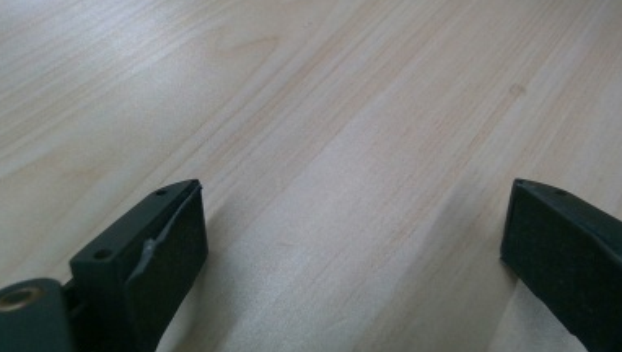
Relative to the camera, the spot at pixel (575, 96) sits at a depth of 13.4 cm.
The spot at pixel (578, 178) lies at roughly 11.8 cm from the camera.
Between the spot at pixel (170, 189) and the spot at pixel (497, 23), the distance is 15.1 cm.
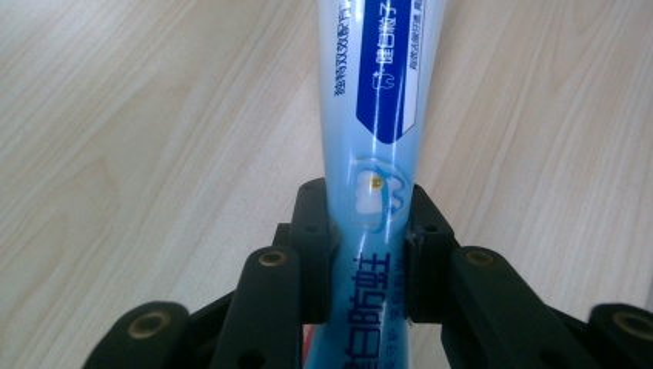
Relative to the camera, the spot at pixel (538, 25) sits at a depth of 19.7 cm.
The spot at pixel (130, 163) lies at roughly 16.5 cm from the camera.
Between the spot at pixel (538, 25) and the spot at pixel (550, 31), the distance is 0.8 cm.
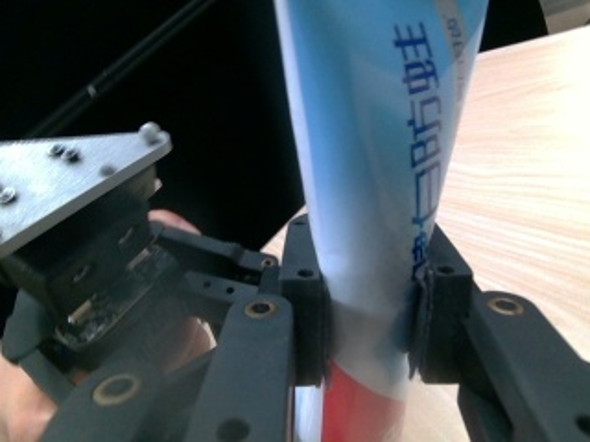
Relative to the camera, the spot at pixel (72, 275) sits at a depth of 14.6 cm.
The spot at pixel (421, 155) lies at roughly 6.5 cm from the camera.
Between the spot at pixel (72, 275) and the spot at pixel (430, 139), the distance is 13.3 cm.
